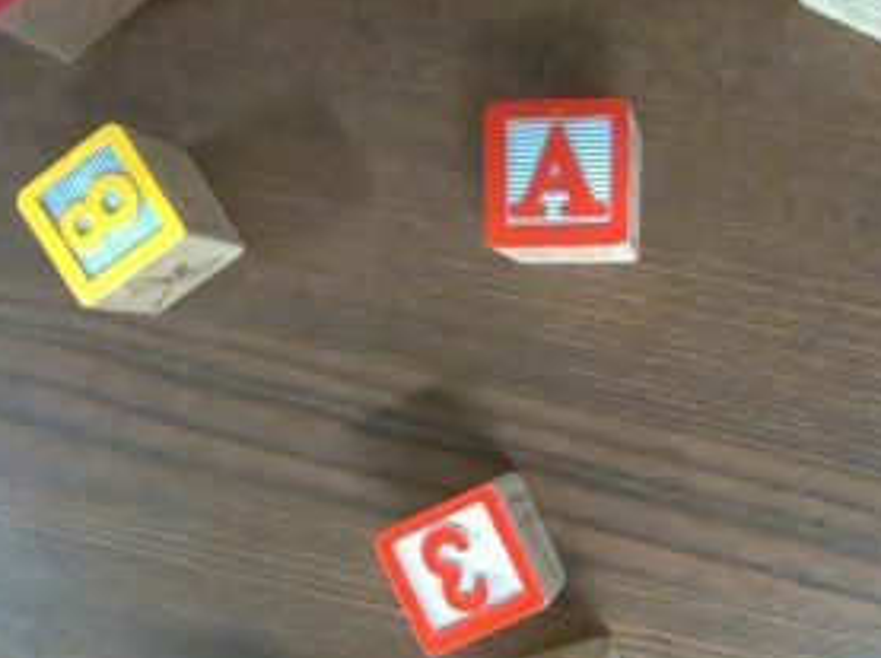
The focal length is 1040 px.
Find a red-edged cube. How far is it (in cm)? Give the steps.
Pixel: (564, 160)
Endpoints: (564, 100), (564, 262)
Span in the image = 262 - 100 = 162 px
Real span ≈ 3.3 cm
Depth = focal length × real span / span in the image = 1040 × 3.3 / 162 = 21.2 cm
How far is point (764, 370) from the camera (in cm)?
24.3
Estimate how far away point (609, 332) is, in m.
0.247
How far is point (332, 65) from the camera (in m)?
0.249
